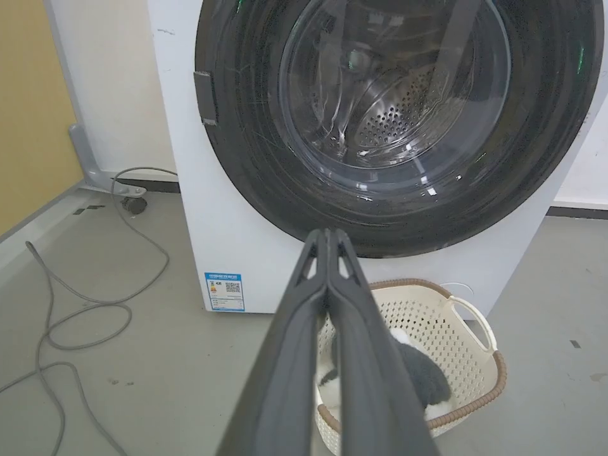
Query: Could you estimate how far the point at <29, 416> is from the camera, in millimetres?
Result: Roughly 535mm
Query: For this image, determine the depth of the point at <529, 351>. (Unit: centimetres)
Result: Roughly 62.6cm
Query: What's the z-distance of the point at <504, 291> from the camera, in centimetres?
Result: Roughly 76.7cm
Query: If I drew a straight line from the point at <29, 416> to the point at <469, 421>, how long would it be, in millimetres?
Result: Roughly 748mm
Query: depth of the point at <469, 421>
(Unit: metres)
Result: Roughly 0.519m
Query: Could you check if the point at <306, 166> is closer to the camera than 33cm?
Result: No
